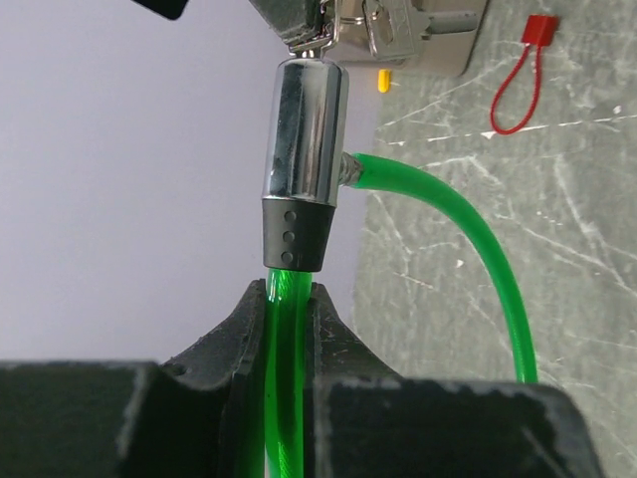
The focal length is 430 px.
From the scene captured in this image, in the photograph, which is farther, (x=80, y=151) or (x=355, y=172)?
(x=80, y=151)

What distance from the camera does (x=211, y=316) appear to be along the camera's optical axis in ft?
2.469

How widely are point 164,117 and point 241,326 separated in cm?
65.5

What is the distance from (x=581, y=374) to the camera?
1.442ft

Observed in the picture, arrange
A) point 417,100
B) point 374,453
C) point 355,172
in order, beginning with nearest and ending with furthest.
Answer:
1. point 374,453
2. point 355,172
3. point 417,100

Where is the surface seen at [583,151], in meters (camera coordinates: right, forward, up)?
(0.282, 0.457, 0.092)

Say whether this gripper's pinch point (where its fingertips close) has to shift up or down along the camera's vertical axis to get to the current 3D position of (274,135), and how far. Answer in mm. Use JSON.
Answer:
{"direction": "up", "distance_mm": 48}

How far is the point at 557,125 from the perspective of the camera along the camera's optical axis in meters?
0.486

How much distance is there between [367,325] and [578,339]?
0.401m

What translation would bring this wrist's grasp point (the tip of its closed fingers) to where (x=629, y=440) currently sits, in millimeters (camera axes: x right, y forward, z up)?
(296, 247, -168)

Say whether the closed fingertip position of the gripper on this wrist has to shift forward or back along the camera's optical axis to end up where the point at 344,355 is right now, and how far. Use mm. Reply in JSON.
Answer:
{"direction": "back", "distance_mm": 64}

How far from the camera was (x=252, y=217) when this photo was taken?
0.759 metres

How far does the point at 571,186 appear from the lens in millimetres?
466

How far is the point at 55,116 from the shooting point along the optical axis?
2.019 feet

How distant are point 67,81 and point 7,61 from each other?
0.074 m

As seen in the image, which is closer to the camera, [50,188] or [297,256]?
[297,256]

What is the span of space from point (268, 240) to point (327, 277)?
0.723 metres

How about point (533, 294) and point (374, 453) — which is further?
point (533, 294)

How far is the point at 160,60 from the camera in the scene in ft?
2.174

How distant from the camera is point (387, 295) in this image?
75.2 centimetres

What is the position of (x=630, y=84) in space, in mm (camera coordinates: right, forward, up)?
(305, 421, 151)

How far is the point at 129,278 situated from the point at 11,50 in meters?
0.362

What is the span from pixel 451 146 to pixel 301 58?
0.556 meters

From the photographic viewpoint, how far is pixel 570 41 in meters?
0.479

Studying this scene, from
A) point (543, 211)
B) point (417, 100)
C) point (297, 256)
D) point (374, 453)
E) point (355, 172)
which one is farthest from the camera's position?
point (417, 100)

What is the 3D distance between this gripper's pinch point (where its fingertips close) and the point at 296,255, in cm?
3.3

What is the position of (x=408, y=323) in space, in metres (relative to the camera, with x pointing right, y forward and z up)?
(0.146, 0.698, -0.136)
